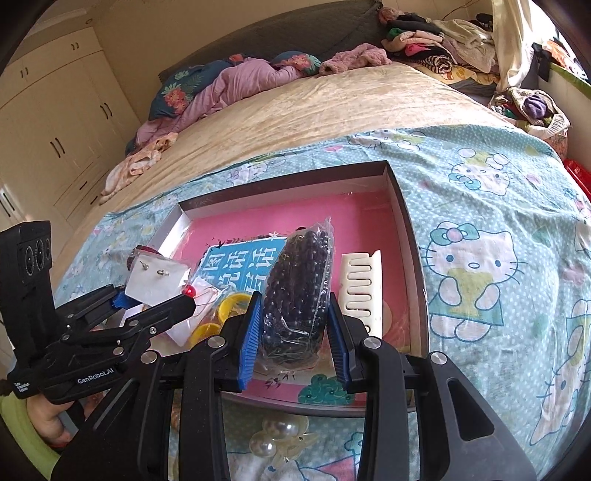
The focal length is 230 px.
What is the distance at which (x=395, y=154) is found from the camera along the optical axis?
0.919ft

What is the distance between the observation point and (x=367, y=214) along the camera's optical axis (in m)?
0.222

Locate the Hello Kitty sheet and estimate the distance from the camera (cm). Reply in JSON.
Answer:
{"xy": [480, 259], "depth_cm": 14.0}

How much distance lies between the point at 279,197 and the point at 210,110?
4.379 ft

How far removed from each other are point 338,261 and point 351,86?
768mm

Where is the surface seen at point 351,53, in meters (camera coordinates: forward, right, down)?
(0.972, 0.346, -1.136)

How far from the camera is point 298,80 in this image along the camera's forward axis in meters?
1.101

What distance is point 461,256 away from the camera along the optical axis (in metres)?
0.150

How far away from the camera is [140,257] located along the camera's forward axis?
17.0 centimetres

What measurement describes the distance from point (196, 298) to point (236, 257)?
61mm

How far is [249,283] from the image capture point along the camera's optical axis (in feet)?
0.674

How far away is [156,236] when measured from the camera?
27.3cm

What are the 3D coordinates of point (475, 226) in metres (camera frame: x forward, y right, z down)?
(0.162, 0.170, -0.015)

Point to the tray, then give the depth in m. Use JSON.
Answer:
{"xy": [406, 229], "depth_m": 0.159}

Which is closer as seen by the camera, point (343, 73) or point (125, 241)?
point (125, 241)

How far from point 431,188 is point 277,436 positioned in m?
0.268

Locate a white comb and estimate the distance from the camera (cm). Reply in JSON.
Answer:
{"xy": [364, 289], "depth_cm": 12.6}

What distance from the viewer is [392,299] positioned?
0.153 m

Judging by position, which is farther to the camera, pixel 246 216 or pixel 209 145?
pixel 209 145

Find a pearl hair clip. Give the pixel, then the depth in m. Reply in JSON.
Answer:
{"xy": [281, 437], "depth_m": 0.099}

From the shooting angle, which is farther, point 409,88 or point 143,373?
point 409,88
